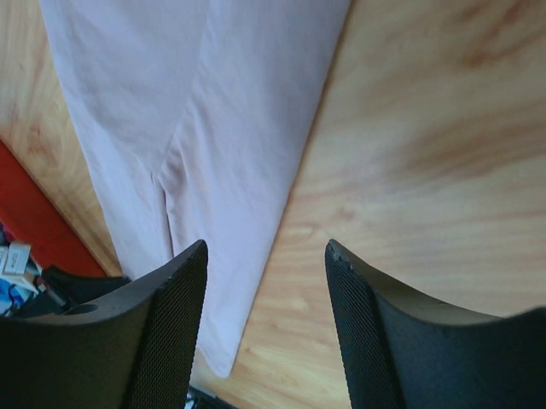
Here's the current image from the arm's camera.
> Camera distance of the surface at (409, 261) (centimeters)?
17.5 cm
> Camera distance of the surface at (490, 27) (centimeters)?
10.3 cm
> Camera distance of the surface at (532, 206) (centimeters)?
12.4 cm
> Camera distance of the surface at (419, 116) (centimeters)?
13.1 cm
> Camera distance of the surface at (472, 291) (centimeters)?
16.1 cm
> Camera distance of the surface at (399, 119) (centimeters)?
13.7 cm
